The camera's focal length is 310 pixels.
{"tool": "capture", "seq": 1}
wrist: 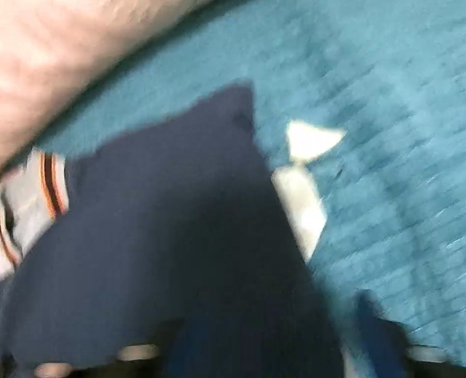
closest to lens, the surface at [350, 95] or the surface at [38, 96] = the surface at [350, 95]
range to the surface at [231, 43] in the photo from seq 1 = 20.7 cm
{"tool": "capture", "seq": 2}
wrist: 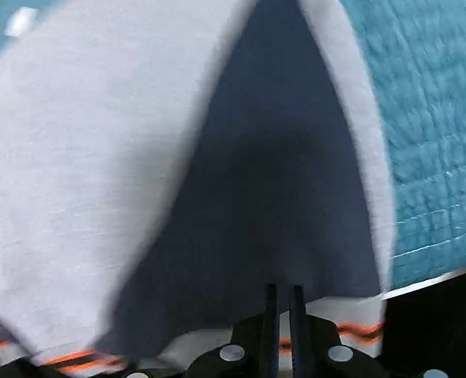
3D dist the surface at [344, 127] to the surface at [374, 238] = 5.1 cm
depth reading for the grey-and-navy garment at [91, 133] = 16.1 cm
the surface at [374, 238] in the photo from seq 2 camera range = 12.3 cm
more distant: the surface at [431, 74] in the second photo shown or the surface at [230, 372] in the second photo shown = the surface at [431, 74] in the second photo shown
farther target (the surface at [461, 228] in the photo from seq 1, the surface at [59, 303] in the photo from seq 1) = the surface at [59, 303] in the photo from seq 1
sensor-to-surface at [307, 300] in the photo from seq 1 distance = 13.7 cm
